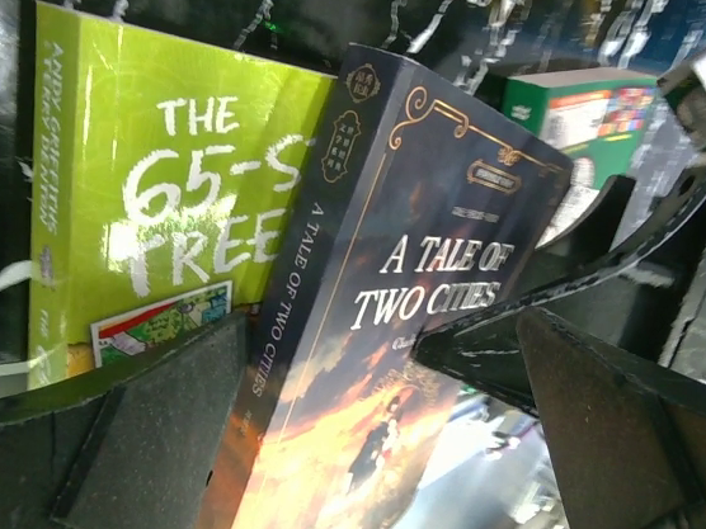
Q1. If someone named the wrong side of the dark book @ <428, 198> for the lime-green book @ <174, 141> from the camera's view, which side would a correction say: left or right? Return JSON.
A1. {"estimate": "left"}

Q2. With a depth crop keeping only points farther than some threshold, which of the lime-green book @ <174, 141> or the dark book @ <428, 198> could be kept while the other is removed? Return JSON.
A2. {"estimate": "the dark book"}

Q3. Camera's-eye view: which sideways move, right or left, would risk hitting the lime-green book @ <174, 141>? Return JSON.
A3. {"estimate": "left"}

